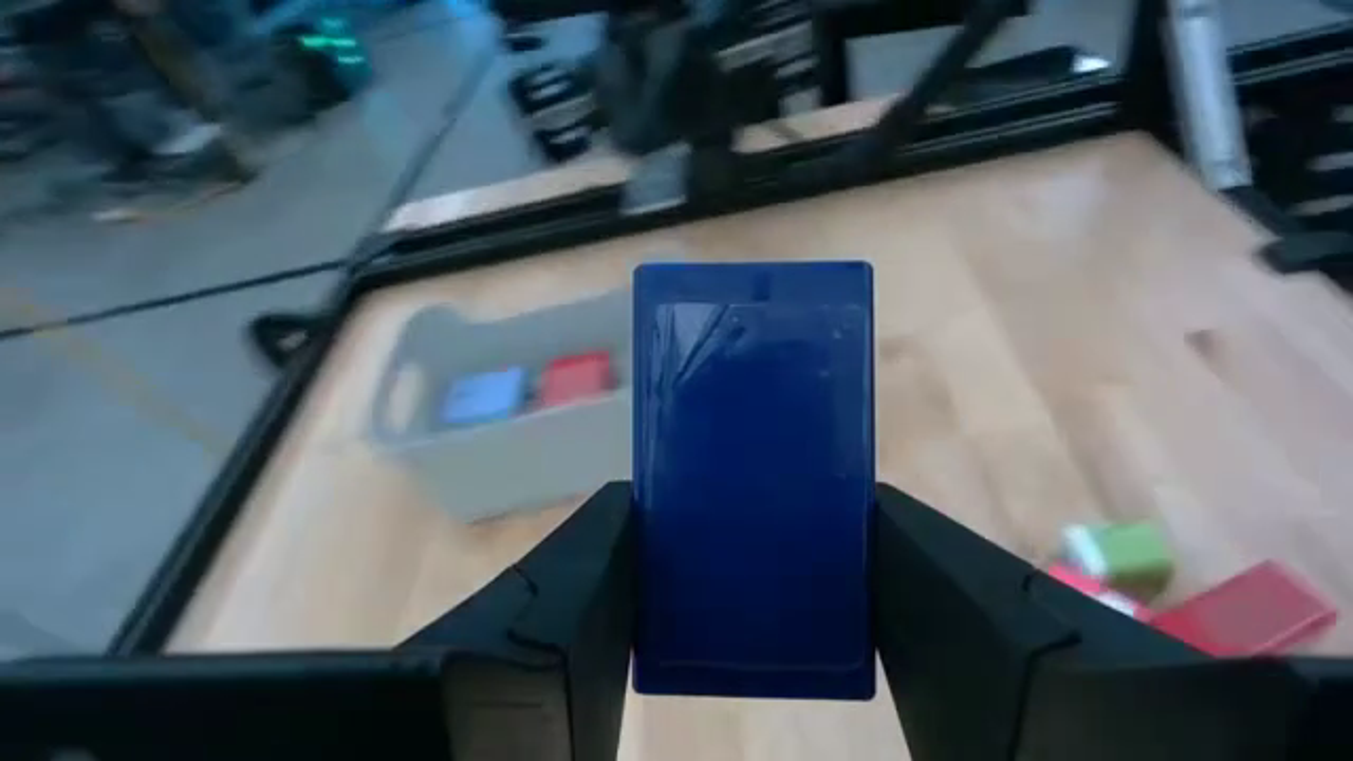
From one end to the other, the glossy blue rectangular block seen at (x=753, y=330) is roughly 6 cm.
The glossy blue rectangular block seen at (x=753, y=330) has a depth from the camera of 9 cm.
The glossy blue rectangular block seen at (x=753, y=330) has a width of 3 cm.
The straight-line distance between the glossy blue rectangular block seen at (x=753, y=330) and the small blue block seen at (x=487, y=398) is 41 cm.
